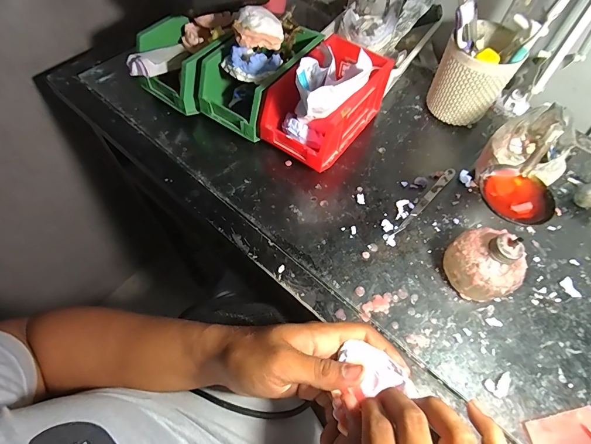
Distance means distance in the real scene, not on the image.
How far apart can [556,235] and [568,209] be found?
0.171 ft

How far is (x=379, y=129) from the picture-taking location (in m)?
0.50

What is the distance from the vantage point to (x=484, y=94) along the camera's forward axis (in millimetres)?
451

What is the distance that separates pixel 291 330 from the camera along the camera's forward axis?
273 mm

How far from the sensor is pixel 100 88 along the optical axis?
1.707 feet

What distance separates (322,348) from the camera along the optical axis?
10.81 inches

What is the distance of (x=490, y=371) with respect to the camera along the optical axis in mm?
343

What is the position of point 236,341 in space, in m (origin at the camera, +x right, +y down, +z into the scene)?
(-0.050, 0.100, 0.281)

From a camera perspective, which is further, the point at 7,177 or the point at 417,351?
the point at 7,177

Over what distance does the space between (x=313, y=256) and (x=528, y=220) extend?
0.723 ft

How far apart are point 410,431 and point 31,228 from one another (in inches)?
32.03

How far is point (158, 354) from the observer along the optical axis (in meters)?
0.31

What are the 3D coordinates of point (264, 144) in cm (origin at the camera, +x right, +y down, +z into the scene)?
(-4.5, -11.0, 47.7)

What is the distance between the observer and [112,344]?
0.32 meters

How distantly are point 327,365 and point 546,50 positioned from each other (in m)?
0.47

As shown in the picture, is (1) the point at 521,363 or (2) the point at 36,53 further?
(2) the point at 36,53

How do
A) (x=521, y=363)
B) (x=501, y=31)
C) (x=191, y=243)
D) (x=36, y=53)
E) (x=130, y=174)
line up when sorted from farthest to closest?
(x=191, y=243), (x=130, y=174), (x=36, y=53), (x=501, y=31), (x=521, y=363)

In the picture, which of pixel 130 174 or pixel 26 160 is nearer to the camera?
pixel 26 160

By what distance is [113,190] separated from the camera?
2.727 ft

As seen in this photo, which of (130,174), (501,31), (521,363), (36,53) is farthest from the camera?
(130,174)

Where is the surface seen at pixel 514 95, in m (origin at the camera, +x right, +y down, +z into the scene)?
(0.331, -0.190, 0.506)

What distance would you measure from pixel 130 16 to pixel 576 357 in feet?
2.70

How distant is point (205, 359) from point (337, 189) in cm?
26.4
